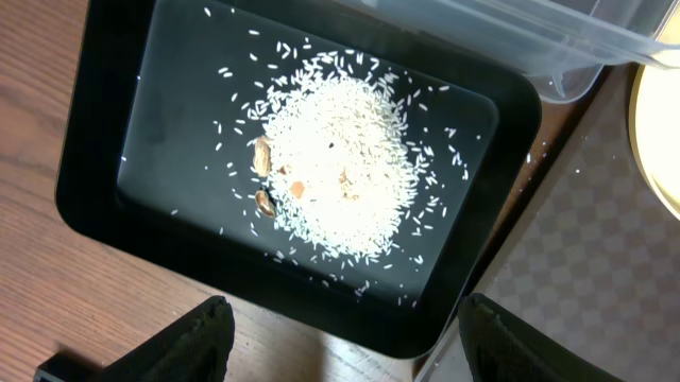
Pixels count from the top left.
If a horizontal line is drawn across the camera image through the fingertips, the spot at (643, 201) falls above it.
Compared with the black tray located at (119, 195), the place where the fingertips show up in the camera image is lower.
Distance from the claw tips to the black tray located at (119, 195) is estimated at 25 centimeters.
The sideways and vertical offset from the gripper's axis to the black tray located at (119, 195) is 17 centimeters to the left and 5 centimeters down.
